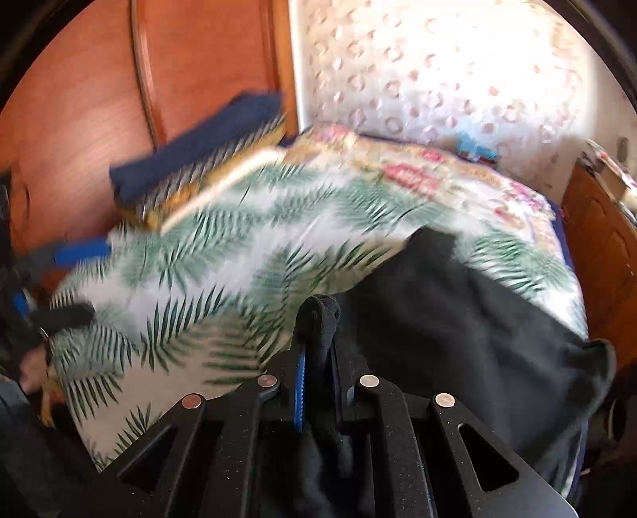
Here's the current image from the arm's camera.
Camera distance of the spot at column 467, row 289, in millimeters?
194
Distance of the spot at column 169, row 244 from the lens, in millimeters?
289
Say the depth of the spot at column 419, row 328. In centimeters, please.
17
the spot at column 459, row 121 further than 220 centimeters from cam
no
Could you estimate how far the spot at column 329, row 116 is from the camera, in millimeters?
1882
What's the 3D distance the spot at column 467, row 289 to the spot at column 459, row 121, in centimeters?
185
